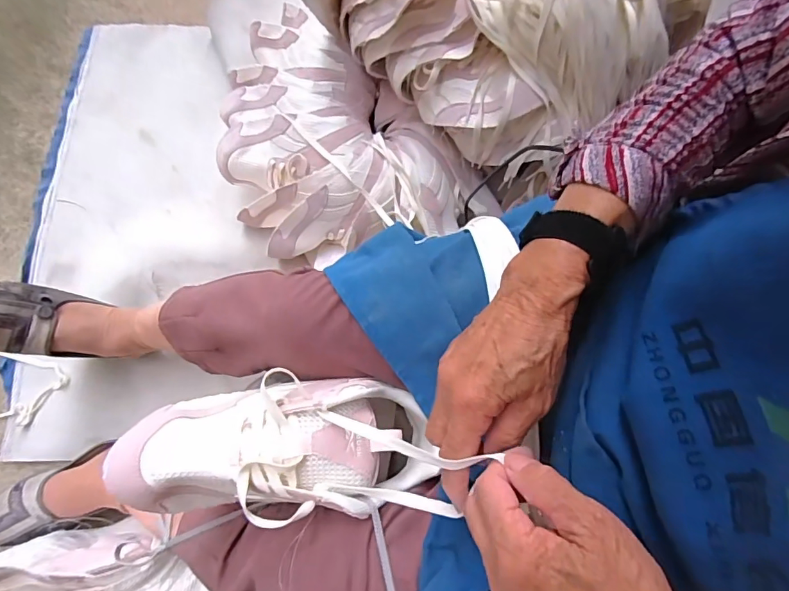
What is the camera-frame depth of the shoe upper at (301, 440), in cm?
35.0
